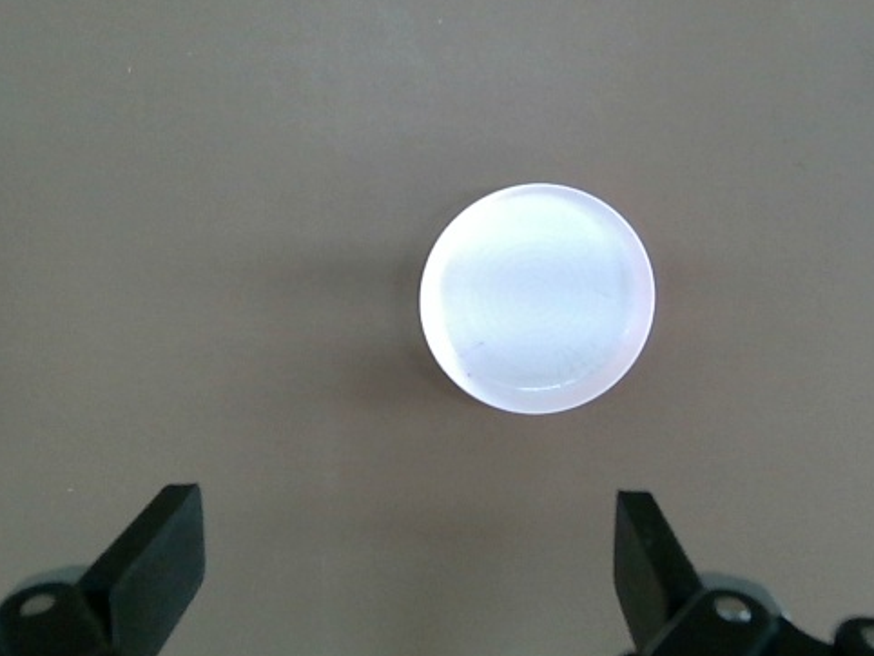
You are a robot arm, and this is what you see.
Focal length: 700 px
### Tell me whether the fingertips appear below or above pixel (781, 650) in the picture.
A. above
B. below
A.

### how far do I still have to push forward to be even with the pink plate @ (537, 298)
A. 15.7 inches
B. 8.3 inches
A.

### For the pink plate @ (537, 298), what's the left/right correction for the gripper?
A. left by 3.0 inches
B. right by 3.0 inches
B.

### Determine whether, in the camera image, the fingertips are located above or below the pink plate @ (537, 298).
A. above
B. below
B.

